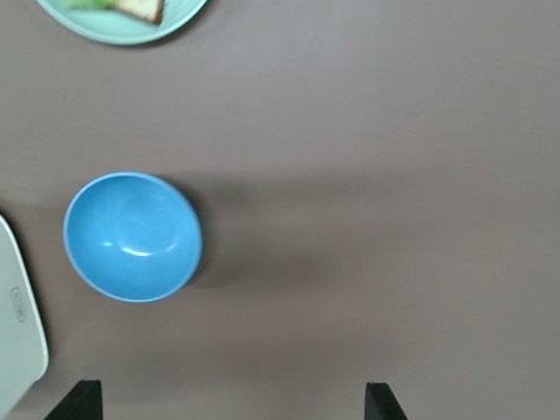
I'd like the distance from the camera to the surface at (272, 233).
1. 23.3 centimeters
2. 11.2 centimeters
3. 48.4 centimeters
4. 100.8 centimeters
3
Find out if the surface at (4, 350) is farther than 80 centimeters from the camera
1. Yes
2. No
2
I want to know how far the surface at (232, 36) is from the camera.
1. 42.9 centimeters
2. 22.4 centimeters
1
